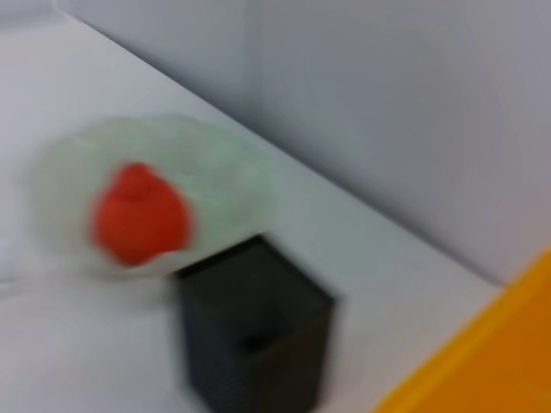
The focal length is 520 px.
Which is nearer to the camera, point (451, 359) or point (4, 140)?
point (451, 359)

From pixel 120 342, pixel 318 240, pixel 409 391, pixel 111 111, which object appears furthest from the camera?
pixel 111 111

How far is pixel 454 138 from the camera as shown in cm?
46.0

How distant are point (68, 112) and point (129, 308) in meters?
0.31

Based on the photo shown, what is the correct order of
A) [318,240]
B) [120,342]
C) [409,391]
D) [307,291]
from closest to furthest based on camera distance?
[409,391] < [307,291] < [120,342] < [318,240]

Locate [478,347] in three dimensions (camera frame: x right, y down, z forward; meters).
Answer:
(0.102, 0.072, 0.272)

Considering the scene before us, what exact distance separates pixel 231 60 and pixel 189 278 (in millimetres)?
386

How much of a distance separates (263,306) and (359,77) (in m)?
0.29

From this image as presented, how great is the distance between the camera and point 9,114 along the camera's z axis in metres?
0.60

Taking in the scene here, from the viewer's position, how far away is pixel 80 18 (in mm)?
813

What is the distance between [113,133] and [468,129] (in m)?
0.33

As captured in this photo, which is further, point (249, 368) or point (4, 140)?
point (4, 140)

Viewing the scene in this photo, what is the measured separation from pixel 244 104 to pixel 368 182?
192 millimetres

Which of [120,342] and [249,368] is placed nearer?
[249,368]

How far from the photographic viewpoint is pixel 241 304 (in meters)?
0.30

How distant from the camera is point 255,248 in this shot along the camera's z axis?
0.32 meters

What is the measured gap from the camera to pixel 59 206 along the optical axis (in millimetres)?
449

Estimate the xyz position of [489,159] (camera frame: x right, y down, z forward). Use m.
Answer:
(0.176, -0.041, 0.446)

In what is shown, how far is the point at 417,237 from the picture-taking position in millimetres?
513

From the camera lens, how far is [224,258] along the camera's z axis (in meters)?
0.31

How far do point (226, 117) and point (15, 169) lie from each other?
0.787ft

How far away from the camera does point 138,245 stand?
422 millimetres

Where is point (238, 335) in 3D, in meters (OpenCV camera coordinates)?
(-0.023, 0.069, 0.281)
